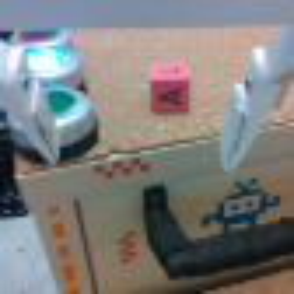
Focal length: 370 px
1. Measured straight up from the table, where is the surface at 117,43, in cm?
Its height is 0.0 cm.
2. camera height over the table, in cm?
The camera is at 19.3 cm.
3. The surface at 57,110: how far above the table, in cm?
It's 2.4 cm up.
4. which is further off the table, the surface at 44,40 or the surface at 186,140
The surface at 44,40 is higher.
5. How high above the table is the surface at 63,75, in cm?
Its height is 3.5 cm.
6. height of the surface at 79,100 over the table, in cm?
It's 3.7 cm up.
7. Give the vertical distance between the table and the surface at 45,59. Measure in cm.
Its height is 4.5 cm.
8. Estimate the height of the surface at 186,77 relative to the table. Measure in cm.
Its height is 3.5 cm.
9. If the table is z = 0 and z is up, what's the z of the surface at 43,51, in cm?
Its height is 4.7 cm.
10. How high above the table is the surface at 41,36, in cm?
It's 3.9 cm up.
